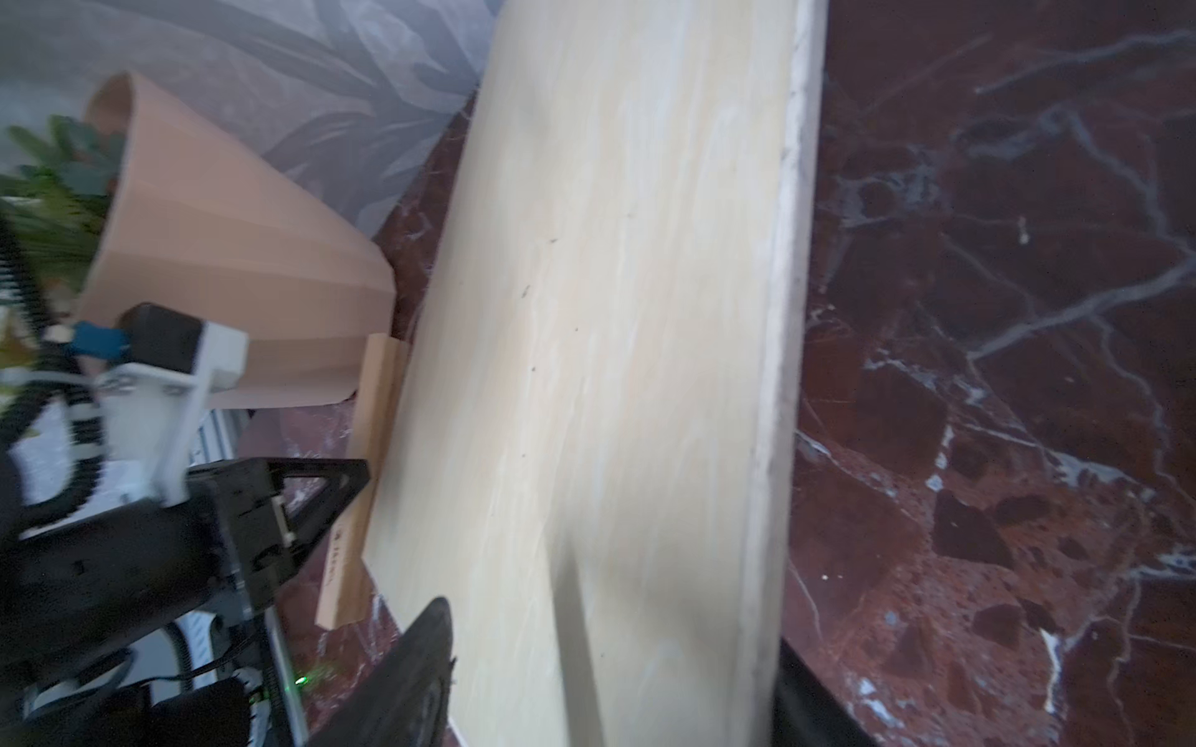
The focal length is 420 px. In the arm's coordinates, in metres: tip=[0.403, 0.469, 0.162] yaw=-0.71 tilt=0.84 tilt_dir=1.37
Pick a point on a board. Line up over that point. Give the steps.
Board: at (583, 499)
Where the gripper would land: (596, 610)
Offset right in the picture ≈ -0.007 m
Offset up in the picture ≈ 0.024 m
Picture right, in the arm's axes = (cos(yaw), sin(yaw)) = (cos(-0.71), sin(-0.71)) = (0.758, -0.652)
Picture up, in the arm's axes = (-sin(yaw), cos(yaw)) = (0.652, 0.758)
Move = offset right × picture right + offset up × picture up = -0.007 × (0.758, -0.652) + 0.024 × (0.652, 0.758) = (0.010, 0.023) m
New position = tip + move = (0.403, 0.469) + (0.010, 0.023) = (0.413, 0.492) m
Distance to move = √(0.010² + 0.023²) = 0.025 m
Already lined up (within 0.02 m)? 0.025 ≥ 0.02, so no
